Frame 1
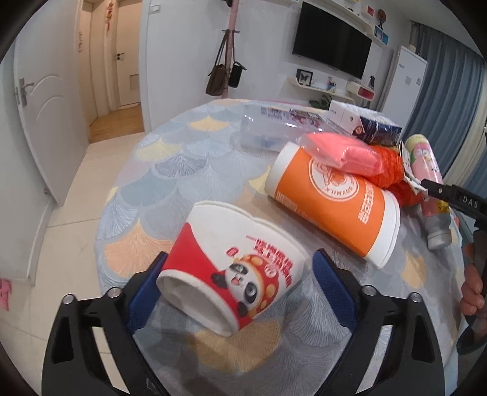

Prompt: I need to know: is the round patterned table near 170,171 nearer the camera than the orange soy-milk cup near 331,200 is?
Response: No

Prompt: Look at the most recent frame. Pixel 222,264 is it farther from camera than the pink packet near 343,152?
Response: No

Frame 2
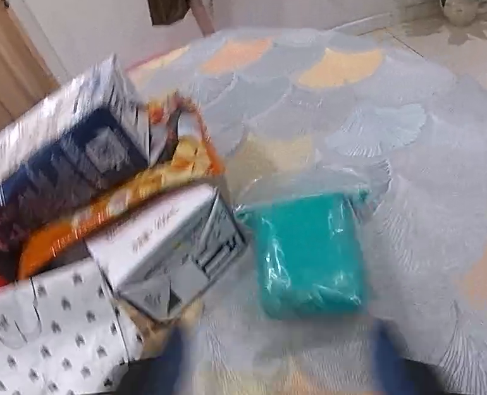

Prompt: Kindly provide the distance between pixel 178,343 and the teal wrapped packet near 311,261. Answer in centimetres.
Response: About 5.3 centimeters

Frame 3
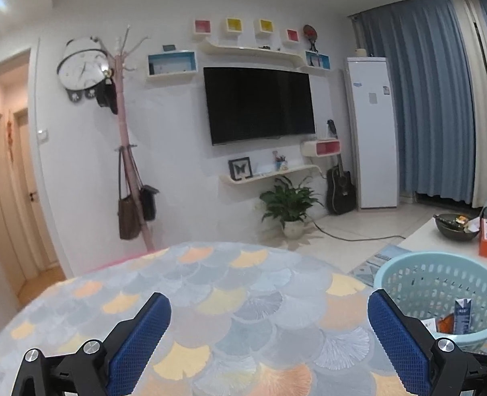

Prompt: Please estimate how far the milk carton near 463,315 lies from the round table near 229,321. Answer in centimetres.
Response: About 42.5 centimeters

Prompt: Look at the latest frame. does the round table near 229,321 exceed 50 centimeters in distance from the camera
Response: No

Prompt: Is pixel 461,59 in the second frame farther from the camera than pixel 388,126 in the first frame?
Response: Yes

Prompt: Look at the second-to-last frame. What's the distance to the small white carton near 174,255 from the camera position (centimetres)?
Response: About 15.3 centimeters

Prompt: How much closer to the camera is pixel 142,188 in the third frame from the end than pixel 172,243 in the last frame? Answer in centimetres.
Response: 162.2 centimeters

